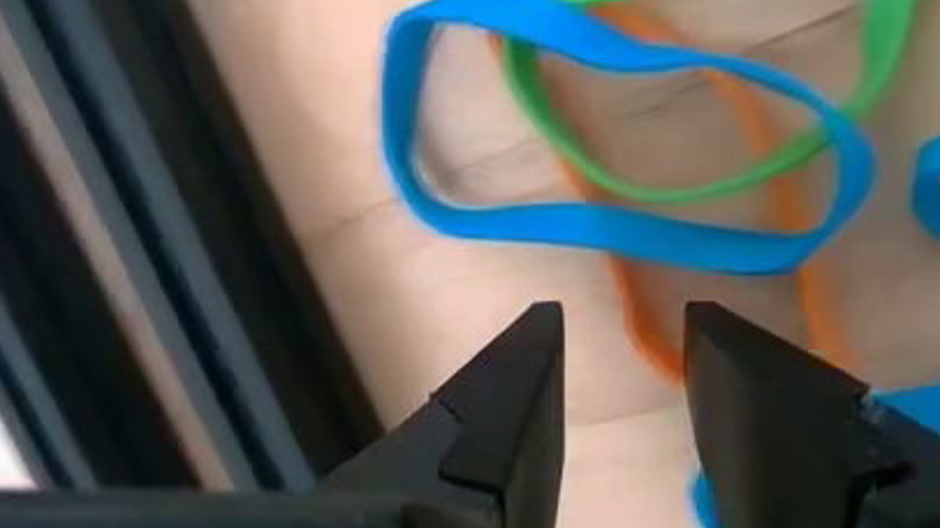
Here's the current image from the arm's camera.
> Left or right: which way must the jaws travel to line up with the black frame rail located at x=21, y=207?
In this image, the black frame rail located at x=21, y=207 sits on the gripper's left.
> how far do the fingers have to go forward to get to the black frame rail located at x=21, y=207
(in cm)
Moving straight along its axis, the tool tip reaches the level of the black frame rail located at x=21, y=207 after 3.8cm.
> Please tell me how far I should go up or down in the gripper's own frame to center on the black frame rail located at x=21, y=207. (in cm)
In the gripper frame, the vertical correction needed to align with the black frame rail located at x=21, y=207 is 0.8cm up.
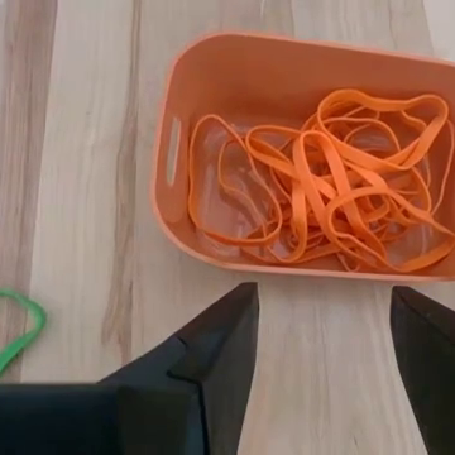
> how far do the fingers have to go forward to get to the orange basket located at x=325, y=51
(in cm)
Moving straight along its axis, the tool tip reaches the level of the orange basket located at x=325, y=51 after 10.8cm.
> Please tell me how far I should go up or down in the gripper's own frame to center on the orange basket located at x=325, y=51. (in cm)
In the gripper frame, the vertical correction needed to align with the orange basket located at x=325, y=51 is 6.7cm up.
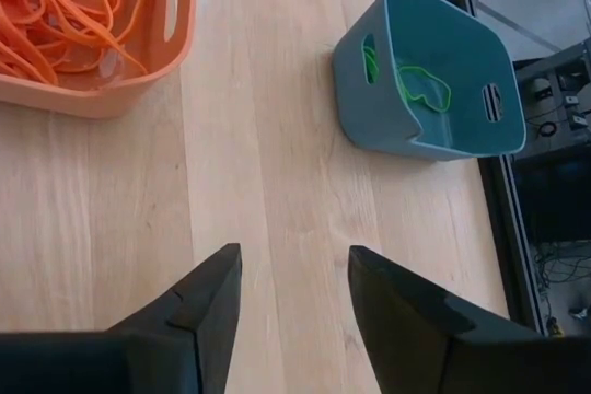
> how far do the fingers have to go forward to get to the dark teal basket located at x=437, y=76
(in cm)
Moving straight along its axis, the tool tip reaches the level of the dark teal basket after 24.4cm.
> Please tell me how far I should go up or down in the gripper's own frame to center on the dark teal basket. (in cm)
In the gripper frame, the vertical correction needed to align with the dark teal basket is 4.8cm up.
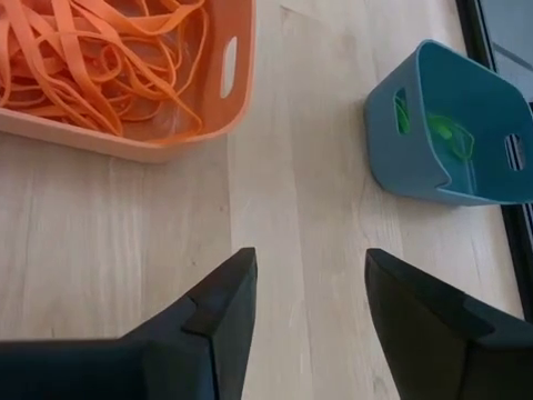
> how far do the fingers have to go forward to get to the orange basket located at x=219, y=77
(in cm)
Moving straight along its axis, the tool tip reaches the level of the orange basket located at x=219, y=77 after 9.1cm.
> Please tell me how far I should go up or down in the gripper's own frame to center on the orange basket located at x=219, y=77. (in cm)
In the gripper frame, the vertical correction needed to align with the orange basket located at x=219, y=77 is 5.1cm up.
